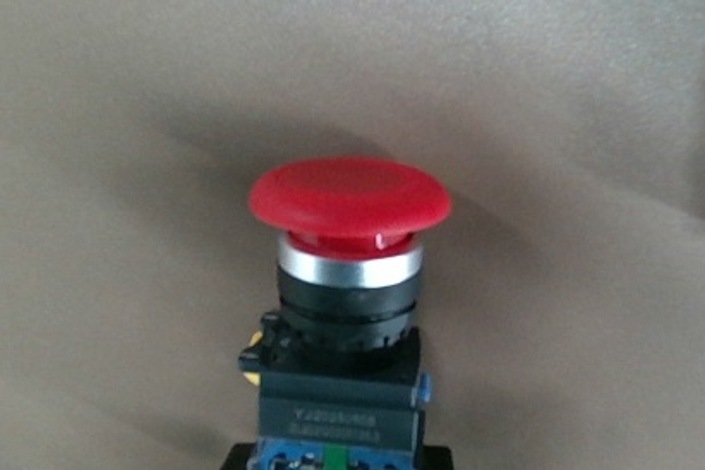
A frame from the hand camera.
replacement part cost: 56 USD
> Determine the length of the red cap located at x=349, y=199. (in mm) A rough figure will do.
Looks like 38 mm.
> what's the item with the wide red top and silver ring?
It's a mushroom-head push button switch, the kind often used as an emergency stop.
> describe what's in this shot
A red mushroom-head push button with a silver collar and a black switch body is seen against a plain grey-brown surface.
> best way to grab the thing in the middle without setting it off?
Grip it by the black body from the sides and avoid pressing down on the red top.
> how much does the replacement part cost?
The replacement part costs 56 USD.
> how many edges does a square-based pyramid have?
A square-based pyramid has 8 edges.
